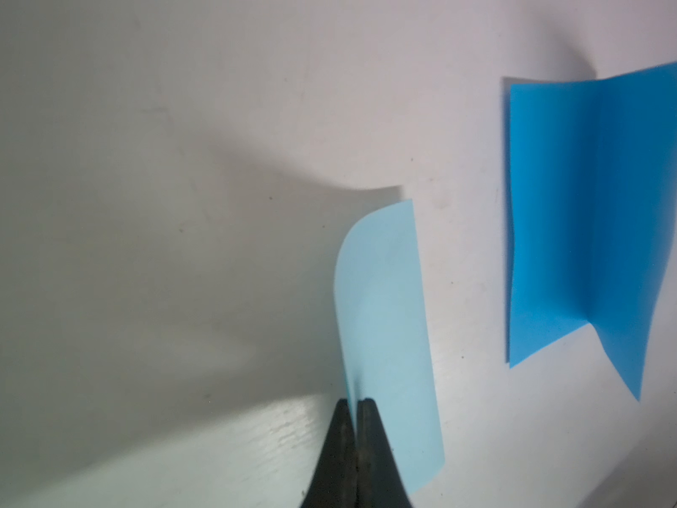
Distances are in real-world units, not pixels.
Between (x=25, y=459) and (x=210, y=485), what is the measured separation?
4.8 centimetres

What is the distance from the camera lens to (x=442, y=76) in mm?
94

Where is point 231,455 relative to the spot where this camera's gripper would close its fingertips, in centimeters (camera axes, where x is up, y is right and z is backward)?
(-1.3, -4.2, -0.2)

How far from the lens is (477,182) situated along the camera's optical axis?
0.107m

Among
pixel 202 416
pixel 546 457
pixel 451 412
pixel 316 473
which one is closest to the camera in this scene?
pixel 316 473

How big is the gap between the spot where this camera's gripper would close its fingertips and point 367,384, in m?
0.012

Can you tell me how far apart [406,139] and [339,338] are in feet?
0.222

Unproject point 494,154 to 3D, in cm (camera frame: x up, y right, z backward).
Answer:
(3.7, 6.2, -10.8)

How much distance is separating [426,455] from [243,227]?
0.122 m

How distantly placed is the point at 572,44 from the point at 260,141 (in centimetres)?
13.3

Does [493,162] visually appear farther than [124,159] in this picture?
Yes

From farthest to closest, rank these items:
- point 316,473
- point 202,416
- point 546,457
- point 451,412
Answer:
point 546,457 > point 451,412 > point 202,416 > point 316,473

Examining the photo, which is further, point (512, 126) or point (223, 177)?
point (512, 126)

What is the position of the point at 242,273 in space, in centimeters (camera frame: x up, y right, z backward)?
(-0.5, -2.8, -8.7)

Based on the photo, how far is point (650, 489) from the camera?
0.233 meters

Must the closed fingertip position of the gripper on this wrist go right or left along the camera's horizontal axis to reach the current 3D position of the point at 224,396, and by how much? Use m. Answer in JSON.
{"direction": "left", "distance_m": 0.043}

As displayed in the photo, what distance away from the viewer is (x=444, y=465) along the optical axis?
0.134 meters

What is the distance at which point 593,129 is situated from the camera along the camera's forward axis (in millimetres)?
123

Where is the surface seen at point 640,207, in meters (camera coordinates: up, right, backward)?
(0.018, 0.122, -0.105)

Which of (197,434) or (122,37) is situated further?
(197,434)

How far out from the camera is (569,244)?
132 mm

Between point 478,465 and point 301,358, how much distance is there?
0.385 ft

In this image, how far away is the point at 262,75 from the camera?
78mm

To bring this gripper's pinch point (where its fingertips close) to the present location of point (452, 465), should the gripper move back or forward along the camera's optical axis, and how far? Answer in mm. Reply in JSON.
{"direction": "forward", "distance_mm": 40}

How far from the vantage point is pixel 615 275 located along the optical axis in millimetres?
124

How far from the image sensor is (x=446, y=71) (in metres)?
0.094

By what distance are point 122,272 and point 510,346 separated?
0.506ft
